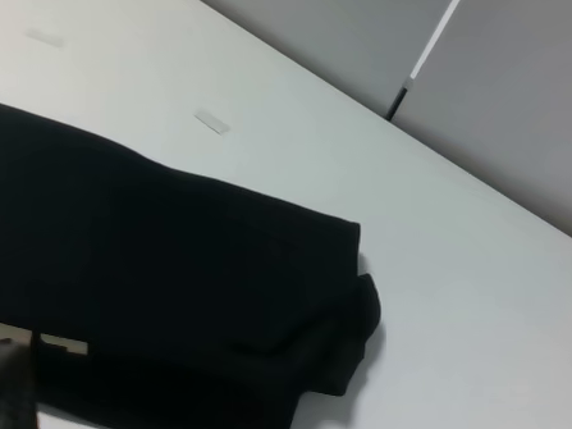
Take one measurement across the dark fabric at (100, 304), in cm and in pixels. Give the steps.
True span ~ 20.1 cm
Opposite edges: (65, 408), (149, 160)
Span in the image = sqrt((149 - 65)**2 + (408 - 160)**2) = 262 px
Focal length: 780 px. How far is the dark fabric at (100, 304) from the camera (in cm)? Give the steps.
Depth = focal length * true span / span in the image = 780 * 20.1 / 262 = 59.8 cm
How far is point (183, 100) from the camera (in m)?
0.704
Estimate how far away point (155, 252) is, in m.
0.567
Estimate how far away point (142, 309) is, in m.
0.537
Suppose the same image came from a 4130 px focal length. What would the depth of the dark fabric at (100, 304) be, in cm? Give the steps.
Depth = focal length * true span / span in the image = 4130 * 20.1 / 262 = 316.8 cm
